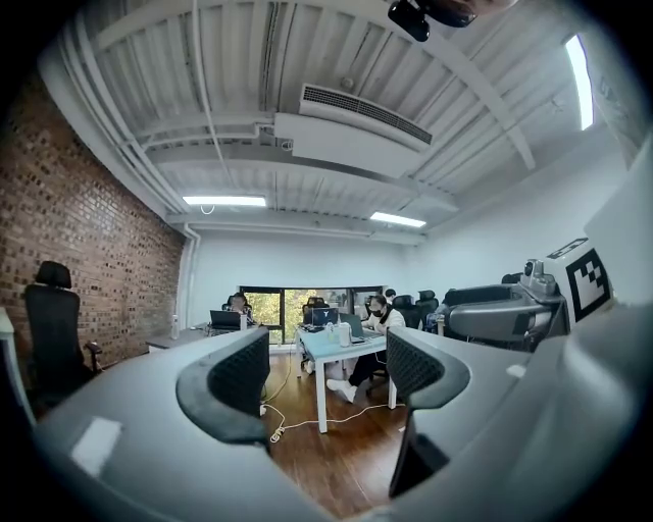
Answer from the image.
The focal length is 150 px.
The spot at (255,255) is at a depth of 311.7 centimeters.
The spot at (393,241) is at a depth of 355.5 centimeters.
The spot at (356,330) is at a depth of 133.2 centimeters.
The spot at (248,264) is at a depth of 303.3 centimeters.
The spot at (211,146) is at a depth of 138.4 centimeters.
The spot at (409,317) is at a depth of 166.4 centimeters.
